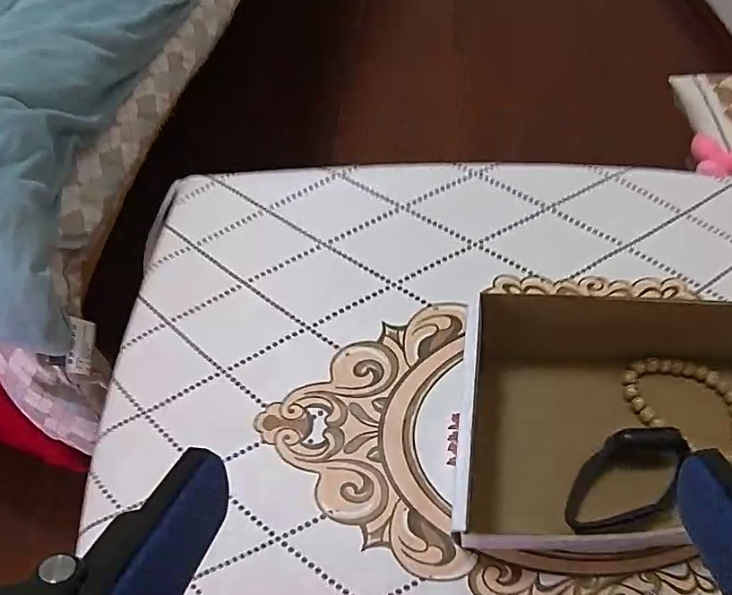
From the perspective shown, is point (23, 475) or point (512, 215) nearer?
point (512, 215)

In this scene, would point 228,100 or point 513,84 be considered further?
point 228,100

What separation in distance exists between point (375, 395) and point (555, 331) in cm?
11.2

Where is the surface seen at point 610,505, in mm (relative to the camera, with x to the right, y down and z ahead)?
(131, 116, 265)

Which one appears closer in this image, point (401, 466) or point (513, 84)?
point (401, 466)

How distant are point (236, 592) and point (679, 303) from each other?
0.29m

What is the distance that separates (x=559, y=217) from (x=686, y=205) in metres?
0.10

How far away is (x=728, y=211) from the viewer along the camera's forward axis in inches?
14.01

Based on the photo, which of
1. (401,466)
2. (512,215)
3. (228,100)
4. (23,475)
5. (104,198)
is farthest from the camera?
(228,100)

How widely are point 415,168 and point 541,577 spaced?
0.31 metres

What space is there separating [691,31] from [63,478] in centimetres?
183.3

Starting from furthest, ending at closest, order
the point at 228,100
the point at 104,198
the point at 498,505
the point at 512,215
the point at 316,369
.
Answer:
the point at 228,100
the point at 104,198
the point at 512,215
the point at 316,369
the point at 498,505

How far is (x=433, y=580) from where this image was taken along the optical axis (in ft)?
0.87

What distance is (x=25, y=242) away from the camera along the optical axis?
14.72 inches

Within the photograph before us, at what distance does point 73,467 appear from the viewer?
0.59 meters

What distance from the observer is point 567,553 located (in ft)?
0.84

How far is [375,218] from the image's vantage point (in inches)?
15.77

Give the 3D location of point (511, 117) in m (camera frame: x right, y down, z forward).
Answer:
(0.302, -0.385, 1.100)

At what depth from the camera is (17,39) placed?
41.2 centimetres

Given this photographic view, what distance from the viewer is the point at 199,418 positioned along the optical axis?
0.34 metres

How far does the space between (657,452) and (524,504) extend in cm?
8.3

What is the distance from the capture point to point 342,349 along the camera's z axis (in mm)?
348

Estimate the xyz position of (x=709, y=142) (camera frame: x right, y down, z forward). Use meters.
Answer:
(0.487, -0.226, 0.658)
